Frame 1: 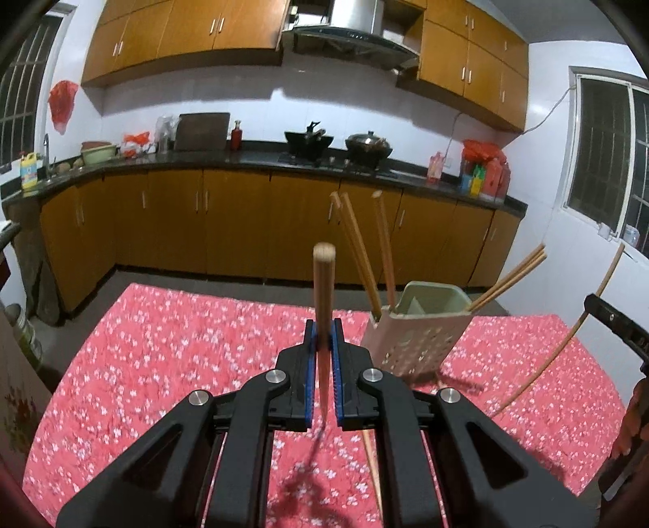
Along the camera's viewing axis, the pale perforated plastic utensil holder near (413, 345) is 279 mm out.
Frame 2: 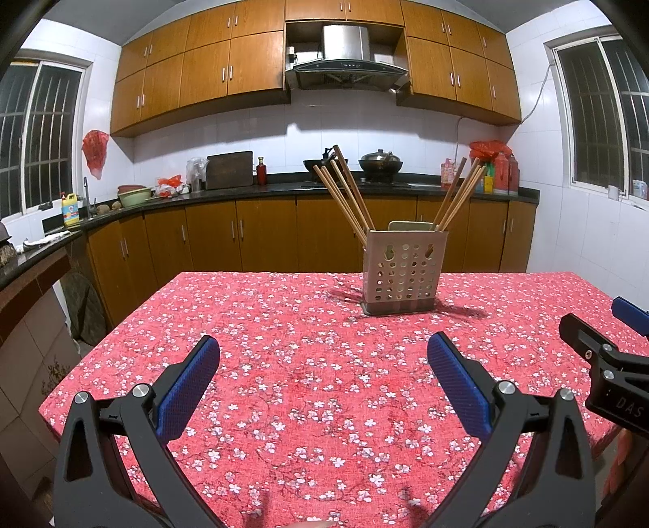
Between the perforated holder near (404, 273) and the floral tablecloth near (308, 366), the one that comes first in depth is the floral tablecloth.
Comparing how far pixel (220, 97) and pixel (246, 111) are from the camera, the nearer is pixel (220, 97).
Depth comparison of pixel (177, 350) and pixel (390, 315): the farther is pixel (390, 315).
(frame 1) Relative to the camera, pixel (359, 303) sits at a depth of 1547 mm.
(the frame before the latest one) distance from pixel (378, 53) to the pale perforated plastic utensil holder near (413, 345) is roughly 1718 mm
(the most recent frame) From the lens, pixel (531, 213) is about 1484 mm away.
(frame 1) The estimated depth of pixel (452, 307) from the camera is 311 mm.
